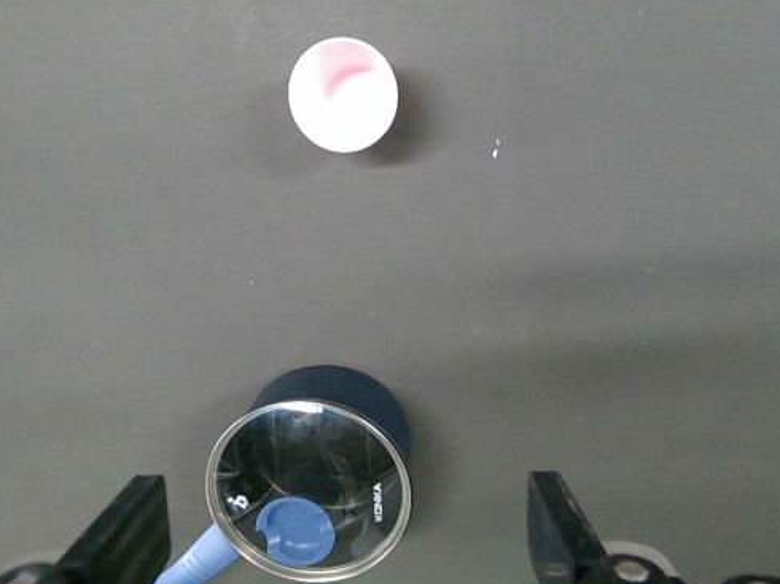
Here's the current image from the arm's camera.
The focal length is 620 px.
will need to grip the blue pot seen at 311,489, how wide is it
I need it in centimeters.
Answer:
16.3 centimeters.
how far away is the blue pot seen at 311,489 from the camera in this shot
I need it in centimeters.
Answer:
49.4 centimeters.
